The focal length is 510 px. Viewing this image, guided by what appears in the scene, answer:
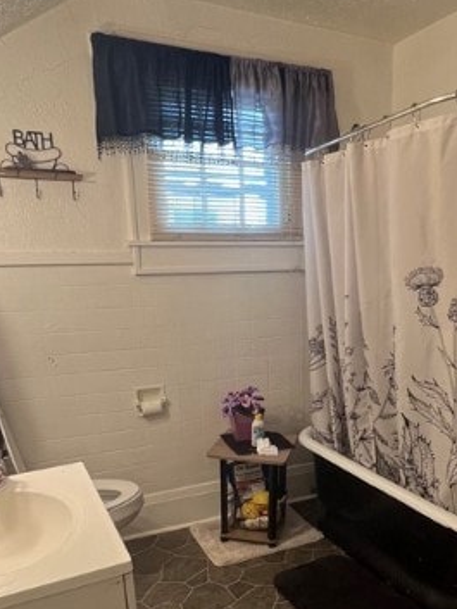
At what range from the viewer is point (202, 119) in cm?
271

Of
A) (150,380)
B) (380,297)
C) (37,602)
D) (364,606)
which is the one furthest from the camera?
(150,380)

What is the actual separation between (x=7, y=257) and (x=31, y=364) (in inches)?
19.1

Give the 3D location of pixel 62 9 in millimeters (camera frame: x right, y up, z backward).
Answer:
(-679, 1190, -2533)

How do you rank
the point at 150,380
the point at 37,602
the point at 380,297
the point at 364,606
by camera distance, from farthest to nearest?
1. the point at 150,380
2. the point at 380,297
3. the point at 364,606
4. the point at 37,602

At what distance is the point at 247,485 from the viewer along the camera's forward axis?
2561 millimetres

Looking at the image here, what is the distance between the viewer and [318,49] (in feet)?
9.66

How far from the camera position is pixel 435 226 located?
1.90 metres

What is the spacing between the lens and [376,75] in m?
3.09

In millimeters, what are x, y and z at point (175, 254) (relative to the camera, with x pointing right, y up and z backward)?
(-252, 209, -2696)

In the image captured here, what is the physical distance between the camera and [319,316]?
8.50 ft

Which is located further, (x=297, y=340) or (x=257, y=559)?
(x=297, y=340)

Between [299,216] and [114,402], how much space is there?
1433mm

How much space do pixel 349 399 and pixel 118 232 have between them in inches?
54.0

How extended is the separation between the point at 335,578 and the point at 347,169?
1.80m

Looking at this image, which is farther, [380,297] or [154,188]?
[154,188]

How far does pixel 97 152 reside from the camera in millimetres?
2588

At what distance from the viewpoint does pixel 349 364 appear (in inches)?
93.8

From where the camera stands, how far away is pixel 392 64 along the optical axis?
3128 millimetres

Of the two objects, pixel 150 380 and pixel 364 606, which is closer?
pixel 364 606

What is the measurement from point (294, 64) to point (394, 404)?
71.4 inches

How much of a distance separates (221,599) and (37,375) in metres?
1.35

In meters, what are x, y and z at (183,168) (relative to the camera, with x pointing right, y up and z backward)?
(-0.20, 0.62, -2.74)
